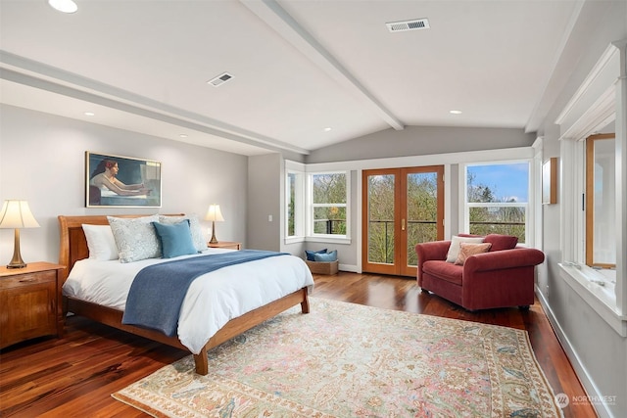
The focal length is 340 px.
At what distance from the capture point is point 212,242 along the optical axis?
5238 millimetres

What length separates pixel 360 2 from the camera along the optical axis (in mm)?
2287

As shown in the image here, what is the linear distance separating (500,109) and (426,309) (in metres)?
2.59

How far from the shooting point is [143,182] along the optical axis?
14.6ft

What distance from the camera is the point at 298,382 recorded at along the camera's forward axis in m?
2.35

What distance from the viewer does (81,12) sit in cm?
220

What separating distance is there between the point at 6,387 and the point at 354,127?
16.4 ft

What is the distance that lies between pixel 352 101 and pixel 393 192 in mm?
2067

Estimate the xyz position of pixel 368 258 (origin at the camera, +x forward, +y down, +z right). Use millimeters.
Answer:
(6176, 903, 1000)

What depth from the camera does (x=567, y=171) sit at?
9.62 feet

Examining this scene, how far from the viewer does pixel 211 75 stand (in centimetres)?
324

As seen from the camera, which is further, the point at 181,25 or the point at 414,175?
the point at 414,175

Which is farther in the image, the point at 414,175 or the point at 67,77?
the point at 414,175

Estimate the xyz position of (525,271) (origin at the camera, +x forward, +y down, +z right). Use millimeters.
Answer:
(3875, 711, 2404)

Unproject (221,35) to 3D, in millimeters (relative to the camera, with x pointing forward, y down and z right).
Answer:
(2654, -1346, -711)

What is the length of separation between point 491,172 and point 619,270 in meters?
3.81

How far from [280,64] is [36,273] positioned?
291 centimetres

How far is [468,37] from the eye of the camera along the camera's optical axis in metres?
2.55

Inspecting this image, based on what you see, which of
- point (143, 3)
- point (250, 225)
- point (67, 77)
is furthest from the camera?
point (250, 225)

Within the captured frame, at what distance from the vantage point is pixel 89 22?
90.5 inches

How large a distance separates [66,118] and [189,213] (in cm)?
195

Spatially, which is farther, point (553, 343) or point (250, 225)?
point (250, 225)

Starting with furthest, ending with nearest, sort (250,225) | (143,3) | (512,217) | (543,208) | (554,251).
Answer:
(250,225), (512,217), (543,208), (554,251), (143,3)
